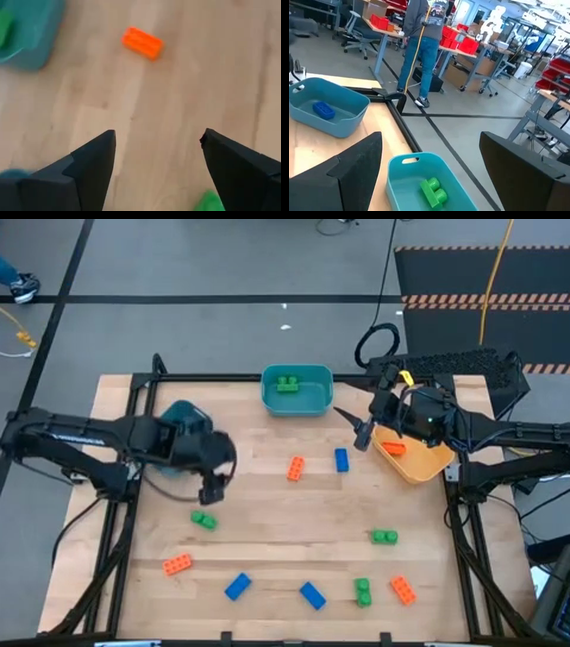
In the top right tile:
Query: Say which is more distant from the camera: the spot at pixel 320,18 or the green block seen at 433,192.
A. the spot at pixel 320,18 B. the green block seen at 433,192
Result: A
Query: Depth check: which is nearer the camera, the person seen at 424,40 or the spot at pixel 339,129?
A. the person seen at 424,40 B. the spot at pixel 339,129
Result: B
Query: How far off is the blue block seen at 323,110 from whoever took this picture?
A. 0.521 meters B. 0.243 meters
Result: A
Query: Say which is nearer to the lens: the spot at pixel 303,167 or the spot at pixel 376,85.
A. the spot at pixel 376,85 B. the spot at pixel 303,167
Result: B
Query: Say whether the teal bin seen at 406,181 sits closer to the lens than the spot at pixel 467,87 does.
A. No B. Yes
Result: B
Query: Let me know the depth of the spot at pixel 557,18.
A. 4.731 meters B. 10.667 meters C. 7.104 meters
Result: A
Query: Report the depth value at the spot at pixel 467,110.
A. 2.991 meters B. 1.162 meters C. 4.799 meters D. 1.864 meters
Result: A
